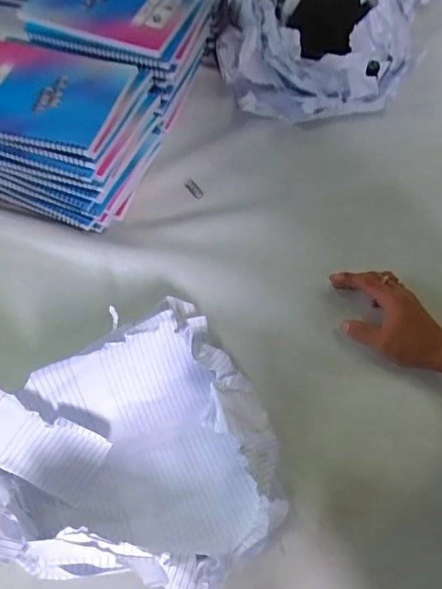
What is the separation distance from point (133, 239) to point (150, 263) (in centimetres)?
4.6

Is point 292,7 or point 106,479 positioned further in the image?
point 292,7

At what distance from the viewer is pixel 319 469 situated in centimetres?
44.6

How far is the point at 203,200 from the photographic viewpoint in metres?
0.638

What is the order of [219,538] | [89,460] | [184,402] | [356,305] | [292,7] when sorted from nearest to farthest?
[219,538] → [89,460] → [184,402] → [356,305] → [292,7]

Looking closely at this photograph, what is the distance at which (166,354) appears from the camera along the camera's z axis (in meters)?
0.479

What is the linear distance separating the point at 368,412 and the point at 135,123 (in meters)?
0.434

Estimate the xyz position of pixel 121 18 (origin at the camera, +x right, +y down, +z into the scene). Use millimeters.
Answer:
(-127, -337, 660)

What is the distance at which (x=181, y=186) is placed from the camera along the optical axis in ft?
2.139

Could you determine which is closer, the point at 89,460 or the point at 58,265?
the point at 89,460

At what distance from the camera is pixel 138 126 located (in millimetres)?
615

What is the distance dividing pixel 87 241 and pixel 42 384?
0.222m

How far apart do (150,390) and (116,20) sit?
1.584 feet

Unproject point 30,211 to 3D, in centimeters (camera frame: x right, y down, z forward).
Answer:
(-23.8, -9.6, 60.5)

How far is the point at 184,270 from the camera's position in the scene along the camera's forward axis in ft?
1.853

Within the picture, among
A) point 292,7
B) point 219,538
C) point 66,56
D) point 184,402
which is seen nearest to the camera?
point 219,538

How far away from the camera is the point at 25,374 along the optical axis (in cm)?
51.8

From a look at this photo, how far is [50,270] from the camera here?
1.861 ft

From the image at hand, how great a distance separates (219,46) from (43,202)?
35.4 centimetres

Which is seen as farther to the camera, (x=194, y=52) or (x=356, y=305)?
(x=194, y=52)

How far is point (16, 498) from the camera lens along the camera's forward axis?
15.85 inches

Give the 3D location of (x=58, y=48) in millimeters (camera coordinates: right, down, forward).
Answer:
(-203, -295, 643)

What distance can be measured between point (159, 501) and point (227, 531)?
0.248ft
